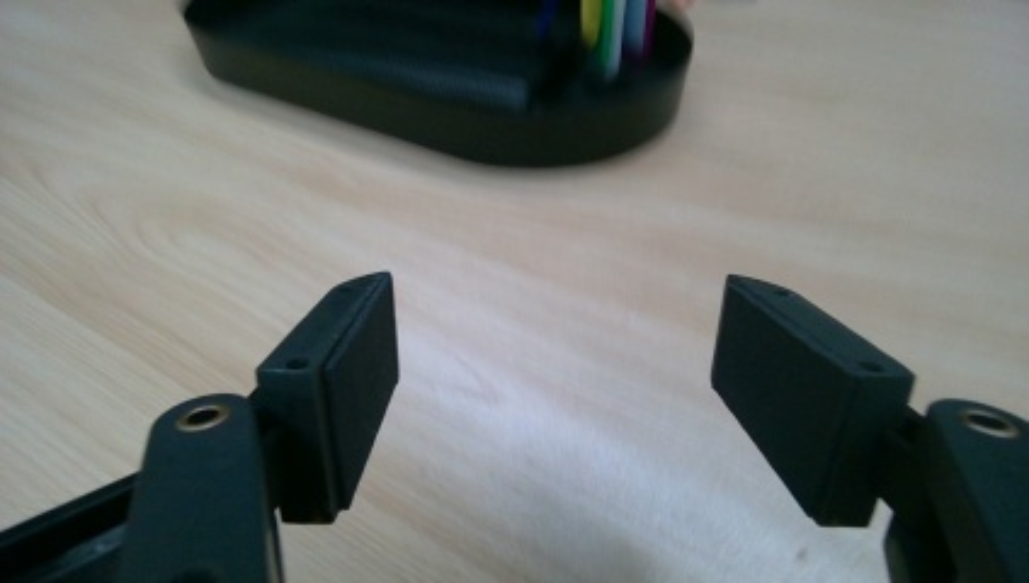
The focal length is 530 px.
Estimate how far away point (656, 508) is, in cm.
13.3
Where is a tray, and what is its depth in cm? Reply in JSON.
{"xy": [486, 120], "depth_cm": 21.5}
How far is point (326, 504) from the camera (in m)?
0.073
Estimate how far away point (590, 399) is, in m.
0.155
